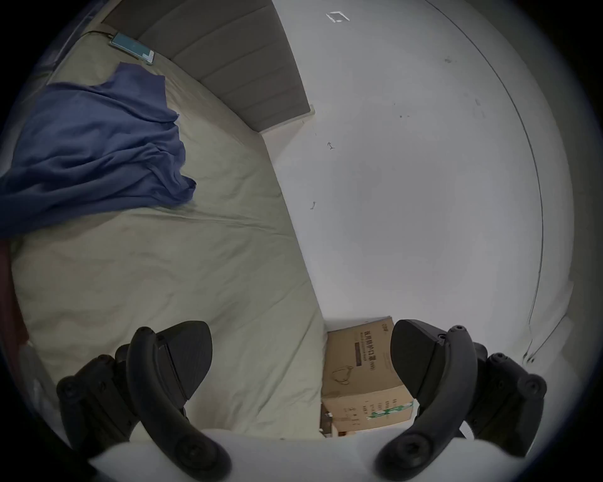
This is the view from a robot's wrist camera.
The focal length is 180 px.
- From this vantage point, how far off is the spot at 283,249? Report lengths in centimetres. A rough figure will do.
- About 83 cm.
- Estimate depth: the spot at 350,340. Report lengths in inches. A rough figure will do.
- About 43 in.
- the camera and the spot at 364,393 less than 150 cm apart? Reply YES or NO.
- YES.
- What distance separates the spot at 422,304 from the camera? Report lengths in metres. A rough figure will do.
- About 1.08 m.
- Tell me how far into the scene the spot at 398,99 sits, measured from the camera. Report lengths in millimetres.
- About 843 mm.
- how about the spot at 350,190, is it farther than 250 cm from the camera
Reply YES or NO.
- NO.
